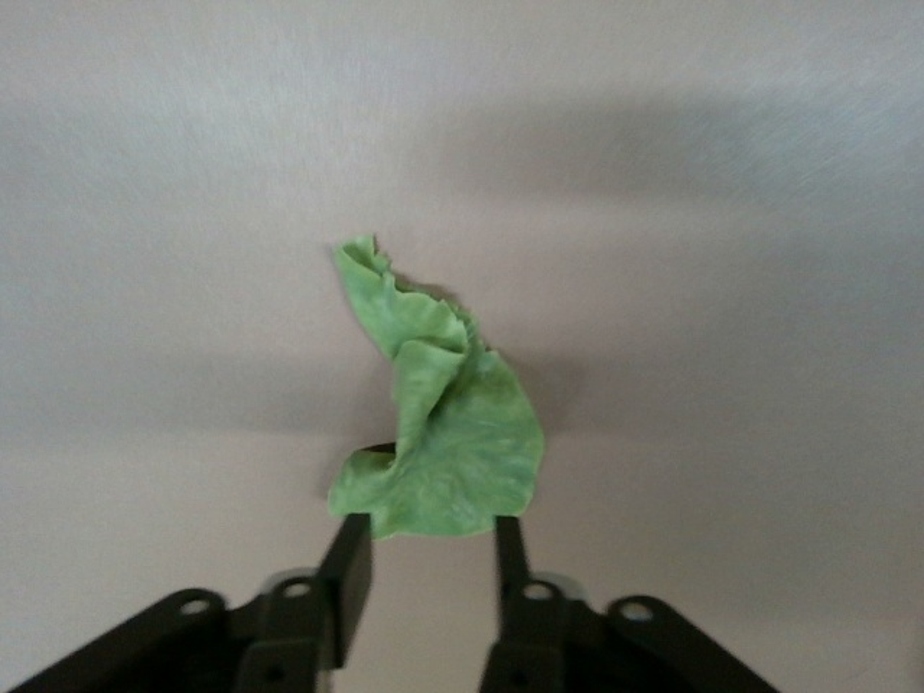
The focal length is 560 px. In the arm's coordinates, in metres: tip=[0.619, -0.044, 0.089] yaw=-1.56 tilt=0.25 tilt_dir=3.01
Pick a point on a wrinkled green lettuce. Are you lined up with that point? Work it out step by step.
Wrinkled green lettuce: pixel (459, 468)
Going straight down, the gripper lands at: (448, 437)
Offset right in the picture ≈ 0.005 m
Offset up in the picture ≈ -0.017 m
Picture right, in the arm's axes = (cos(yaw), sin(yaw)) = (cos(-1.56), sin(-1.56)) = (0.011, -1.000)
Picture up, in the arm's axes = (-sin(yaw), cos(yaw)) = (1.000, 0.011)
Move = offset right × picture right + offset up × picture up = 0.005 × (0.011, -1.000) + (-0.017) × (1.000, 0.011) = (-0.017, -0.005) m
Target = tip + move = (0.619, -0.044) + (-0.017, -0.005) = (0.602, -0.049) m
Distance to move = √((-0.017)² + (-0.005)²) = 0.018 m
Lined up (within 0.02 m)? 0.018 < 0.02, so yes
